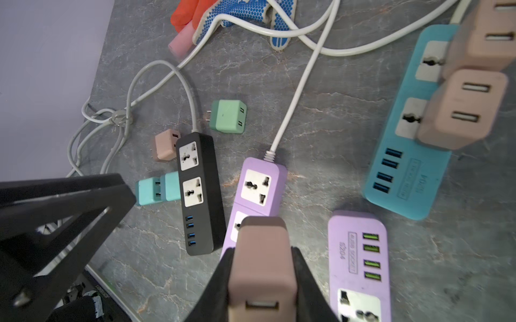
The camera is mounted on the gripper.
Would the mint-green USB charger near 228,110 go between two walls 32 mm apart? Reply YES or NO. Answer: NO
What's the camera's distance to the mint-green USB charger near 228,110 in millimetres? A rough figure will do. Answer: 252 mm
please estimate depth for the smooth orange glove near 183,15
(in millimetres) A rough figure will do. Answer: 296 mm
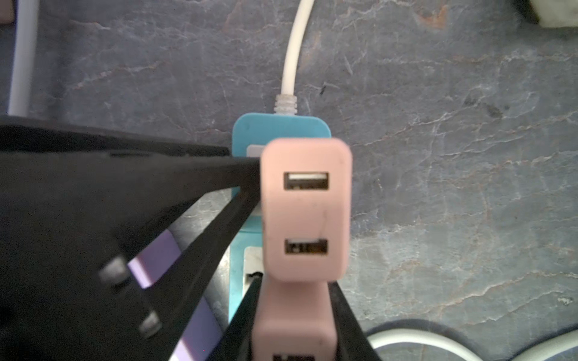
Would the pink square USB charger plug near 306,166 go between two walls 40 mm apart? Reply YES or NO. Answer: YES
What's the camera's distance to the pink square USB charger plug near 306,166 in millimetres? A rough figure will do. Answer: 55 mm
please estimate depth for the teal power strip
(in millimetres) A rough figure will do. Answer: 98 mm
